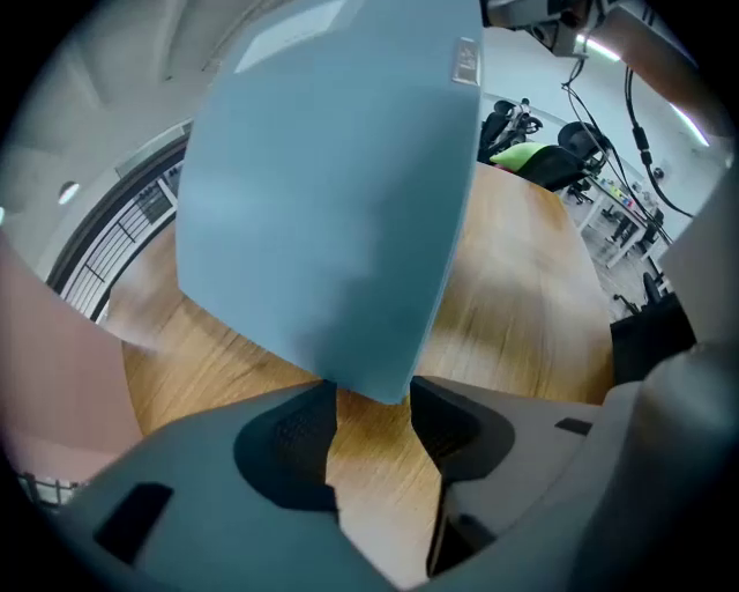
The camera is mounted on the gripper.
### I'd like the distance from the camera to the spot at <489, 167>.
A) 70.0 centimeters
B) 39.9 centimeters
B) 39.9 centimeters

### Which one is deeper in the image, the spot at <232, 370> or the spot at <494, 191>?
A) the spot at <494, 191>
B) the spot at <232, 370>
A) the spot at <494, 191>

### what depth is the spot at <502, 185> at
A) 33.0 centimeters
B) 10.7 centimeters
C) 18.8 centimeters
A) 33.0 centimeters

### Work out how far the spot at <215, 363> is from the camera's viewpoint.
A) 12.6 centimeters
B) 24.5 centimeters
A) 12.6 centimeters

